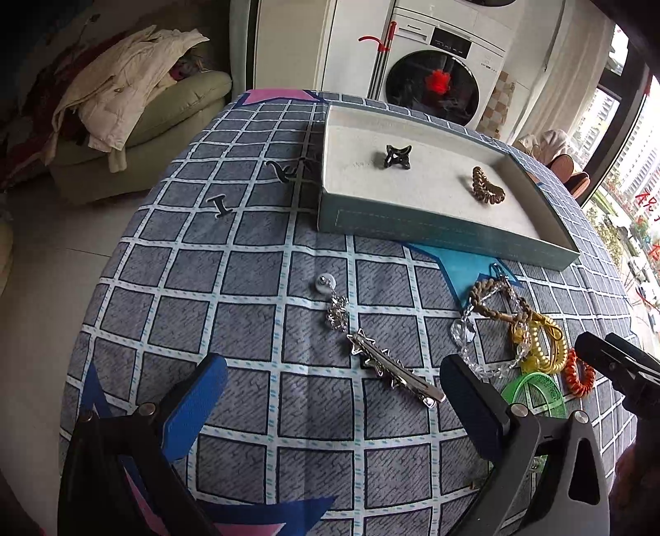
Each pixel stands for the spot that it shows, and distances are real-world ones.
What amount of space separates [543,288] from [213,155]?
0.38m

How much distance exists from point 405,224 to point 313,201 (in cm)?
7.6

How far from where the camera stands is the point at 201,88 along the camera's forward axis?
1.972 ft

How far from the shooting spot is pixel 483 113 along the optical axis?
1.01 m

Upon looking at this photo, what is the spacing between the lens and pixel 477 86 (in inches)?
33.90

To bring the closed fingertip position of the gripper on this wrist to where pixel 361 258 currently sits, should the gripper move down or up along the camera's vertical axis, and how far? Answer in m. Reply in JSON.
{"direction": "up", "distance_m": 0.051}

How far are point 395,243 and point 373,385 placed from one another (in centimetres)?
10.9

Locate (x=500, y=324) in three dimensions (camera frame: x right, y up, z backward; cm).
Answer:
(12.7, -3.2, -16.2)

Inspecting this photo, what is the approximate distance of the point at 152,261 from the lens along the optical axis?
154mm

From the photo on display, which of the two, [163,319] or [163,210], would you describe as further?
[163,210]

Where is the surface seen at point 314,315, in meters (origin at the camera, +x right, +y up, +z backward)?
(-0.010, -0.020, -0.148)

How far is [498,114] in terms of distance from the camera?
3.254 feet

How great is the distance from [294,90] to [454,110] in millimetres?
1096

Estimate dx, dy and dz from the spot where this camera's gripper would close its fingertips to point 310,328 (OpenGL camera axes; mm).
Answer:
(-12, 8, -13)

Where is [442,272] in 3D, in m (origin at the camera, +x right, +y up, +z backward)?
(0.083, 0.007, -0.180)

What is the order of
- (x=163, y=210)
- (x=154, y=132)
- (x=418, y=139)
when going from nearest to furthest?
(x=163, y=210)
(x=418, y=139)
(x=154, y=132)

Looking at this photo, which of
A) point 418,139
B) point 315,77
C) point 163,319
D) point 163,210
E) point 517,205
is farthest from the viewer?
point 315,77

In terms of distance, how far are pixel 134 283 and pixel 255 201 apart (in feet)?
0.39

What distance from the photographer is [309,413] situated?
117 millimetres

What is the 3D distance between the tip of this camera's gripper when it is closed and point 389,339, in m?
0.04

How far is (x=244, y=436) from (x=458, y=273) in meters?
0.18

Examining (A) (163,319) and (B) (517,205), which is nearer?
(A) (163,319)

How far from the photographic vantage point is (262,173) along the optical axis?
222 mm

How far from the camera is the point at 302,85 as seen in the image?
2.640ft

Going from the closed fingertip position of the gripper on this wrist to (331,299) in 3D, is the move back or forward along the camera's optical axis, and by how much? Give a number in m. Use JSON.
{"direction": "forward", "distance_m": 0.023}

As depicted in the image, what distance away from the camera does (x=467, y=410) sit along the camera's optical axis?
0.246 feet

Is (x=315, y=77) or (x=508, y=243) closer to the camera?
(x=508, y=243)
